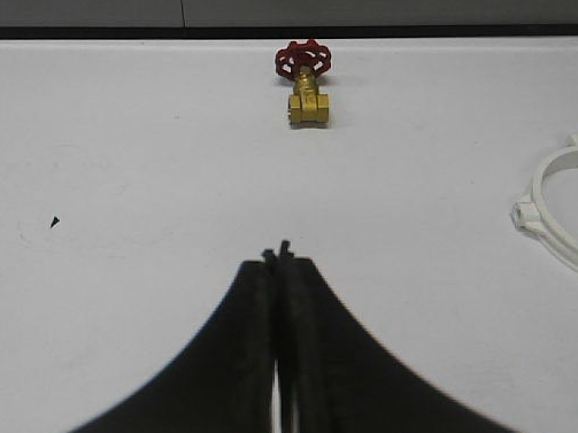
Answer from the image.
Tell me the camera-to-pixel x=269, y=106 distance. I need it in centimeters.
50.3 cm
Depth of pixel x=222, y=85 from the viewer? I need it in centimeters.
51.6 cm
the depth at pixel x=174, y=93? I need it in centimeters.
50.6 cm
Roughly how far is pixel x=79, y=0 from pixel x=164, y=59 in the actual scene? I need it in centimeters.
9.5 cm
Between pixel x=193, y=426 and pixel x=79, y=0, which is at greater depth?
Pixel x=79, y=0
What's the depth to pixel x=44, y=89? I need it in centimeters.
50.0 cm
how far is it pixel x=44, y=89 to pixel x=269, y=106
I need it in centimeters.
20.5 cm
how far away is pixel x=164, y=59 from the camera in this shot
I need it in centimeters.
53.6 cm
